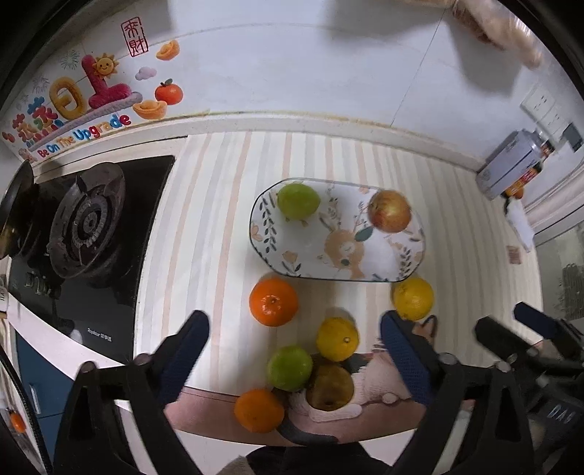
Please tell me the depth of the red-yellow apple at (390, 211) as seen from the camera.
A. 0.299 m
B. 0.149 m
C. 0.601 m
A
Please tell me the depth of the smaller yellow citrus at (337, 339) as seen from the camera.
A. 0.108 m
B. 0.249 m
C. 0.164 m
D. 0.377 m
B
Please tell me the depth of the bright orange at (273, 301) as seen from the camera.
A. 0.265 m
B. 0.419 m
A
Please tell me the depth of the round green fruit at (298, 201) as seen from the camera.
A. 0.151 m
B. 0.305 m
B
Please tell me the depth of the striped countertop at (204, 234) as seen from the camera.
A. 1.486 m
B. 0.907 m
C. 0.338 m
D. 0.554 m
C
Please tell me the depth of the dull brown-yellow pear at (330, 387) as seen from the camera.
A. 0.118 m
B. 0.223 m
B
